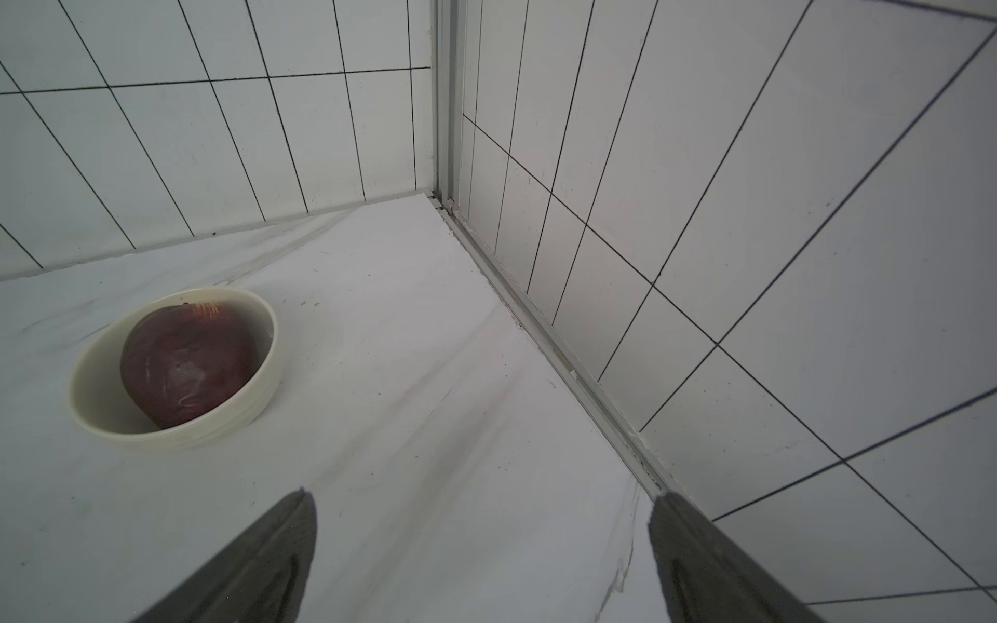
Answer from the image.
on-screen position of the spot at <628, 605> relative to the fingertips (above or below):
below
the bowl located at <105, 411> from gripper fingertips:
26 centimetres
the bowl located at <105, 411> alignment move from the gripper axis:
left: 24 centimetres; down: 6 centimetres
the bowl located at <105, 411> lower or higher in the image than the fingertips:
higher
